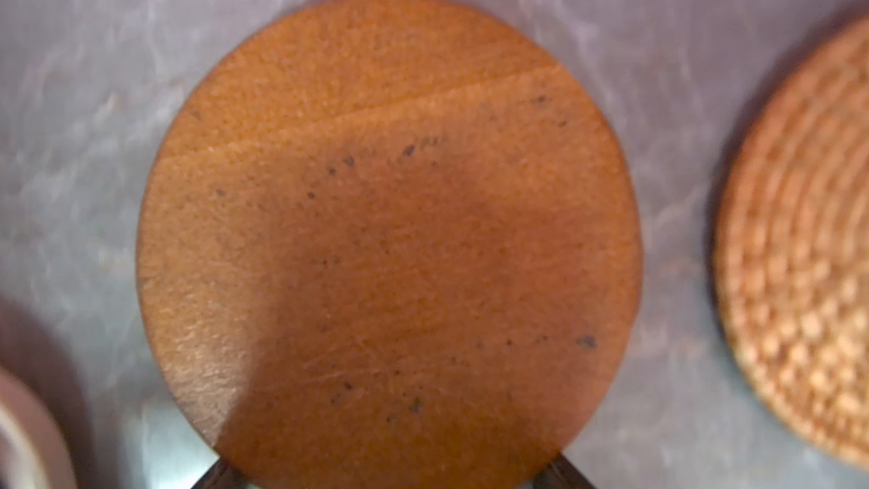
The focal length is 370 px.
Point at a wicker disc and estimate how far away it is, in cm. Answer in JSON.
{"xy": [826, 259], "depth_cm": 8.8}
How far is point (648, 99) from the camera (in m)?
0.089
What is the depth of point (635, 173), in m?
0.091
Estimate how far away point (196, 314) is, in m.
0.078
